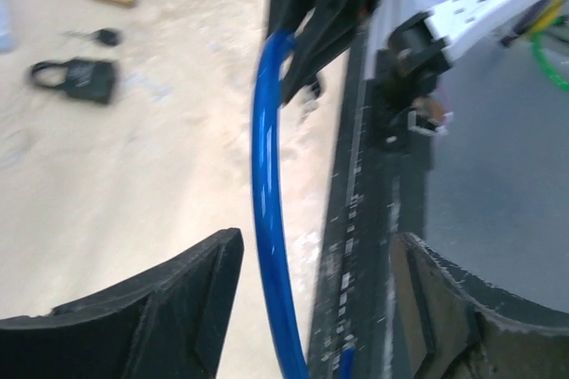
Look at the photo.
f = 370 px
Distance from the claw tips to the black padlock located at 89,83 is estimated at 16.6 inches.
